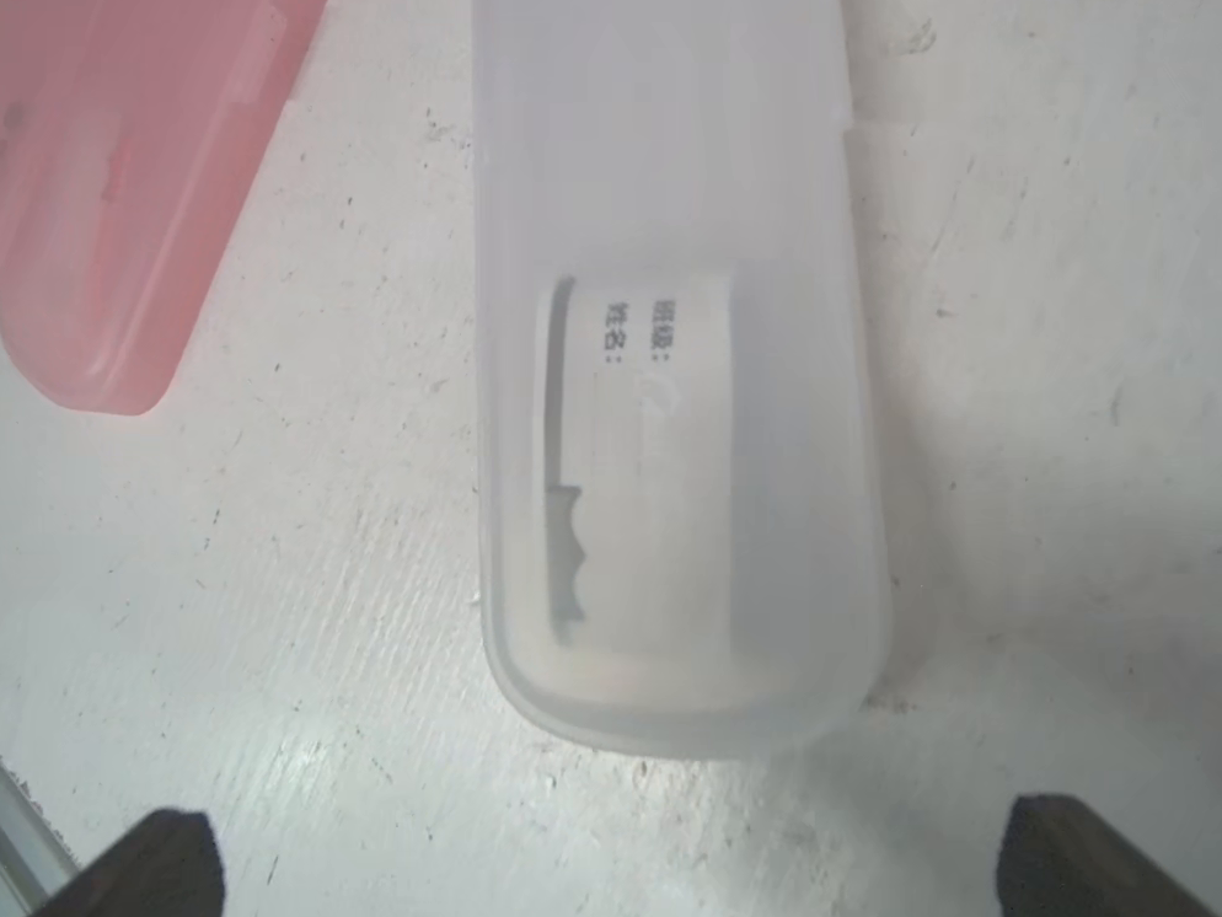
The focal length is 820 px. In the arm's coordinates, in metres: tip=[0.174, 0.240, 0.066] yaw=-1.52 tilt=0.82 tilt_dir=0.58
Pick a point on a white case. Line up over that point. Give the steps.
White case: pixel (686, 582)
Spot straight below the gripper: (700, 744)
Offset right in the image ≈ -0.003 m
Offset up in the image ≈ 0.024 m
Image right, in the arm's axes = (cos(yaw), sin(yaw)) = (cos(-1.52), sin(-1.52)) = (0.051, -0.999)
Image up, in the arm's axes = (-sin(yaw), cos(yaw)) = (0.999, 0.051)
Move = offset right × image right + offset up × image up = -0.003 × (0.051, -0.999) + 0.024 × (0.999, 0.051) = (0.024, 0.004) m
Goal = tip + move = (0.174, 0.240) + (0.024, 0.004) = (0.198, 0.244) m
Length of the move = √(0.024² + 0.004²) = 0.024 m
Lined up already (within 0.02 m)? 0.024 ≥ 0.02, so no
